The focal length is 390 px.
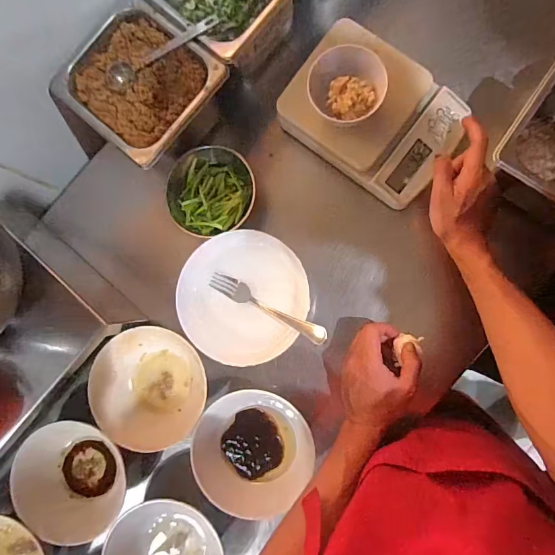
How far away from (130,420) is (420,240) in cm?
45.5

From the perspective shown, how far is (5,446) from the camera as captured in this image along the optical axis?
47.5cm

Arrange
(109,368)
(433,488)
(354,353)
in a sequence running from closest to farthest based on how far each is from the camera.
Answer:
(433,488) → (354,353) → (109,368)

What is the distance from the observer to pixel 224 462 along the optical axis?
1.641 feet

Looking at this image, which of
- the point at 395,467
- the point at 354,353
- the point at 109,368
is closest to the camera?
the point at 395,467

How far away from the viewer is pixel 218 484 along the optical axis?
491 mm

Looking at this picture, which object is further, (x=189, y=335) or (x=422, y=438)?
(x=189, y=335)

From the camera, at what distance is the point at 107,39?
0.507 m

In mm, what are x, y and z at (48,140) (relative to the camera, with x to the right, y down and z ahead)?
(-334, -201, 594)

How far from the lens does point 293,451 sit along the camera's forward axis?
1.669 ft

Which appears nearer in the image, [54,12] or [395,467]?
[395,467]

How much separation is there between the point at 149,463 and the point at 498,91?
2.336 ft

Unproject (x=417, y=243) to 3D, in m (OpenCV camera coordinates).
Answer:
(0.187, -0.045, 0.502)

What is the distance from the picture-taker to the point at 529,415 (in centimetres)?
34.8

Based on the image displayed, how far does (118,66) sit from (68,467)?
0.535 metres

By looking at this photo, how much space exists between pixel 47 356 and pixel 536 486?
23.57 inches

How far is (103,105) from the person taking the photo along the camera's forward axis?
49.9 centimetres

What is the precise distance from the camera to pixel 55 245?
676 millimetres

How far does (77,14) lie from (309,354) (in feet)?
1.716

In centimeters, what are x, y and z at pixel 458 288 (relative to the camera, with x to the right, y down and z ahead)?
(23.9, 1.4, 49.4)

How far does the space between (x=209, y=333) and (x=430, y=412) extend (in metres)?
0.299

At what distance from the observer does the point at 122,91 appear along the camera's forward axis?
498 mm

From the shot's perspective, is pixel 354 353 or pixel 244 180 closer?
pixel 354 353
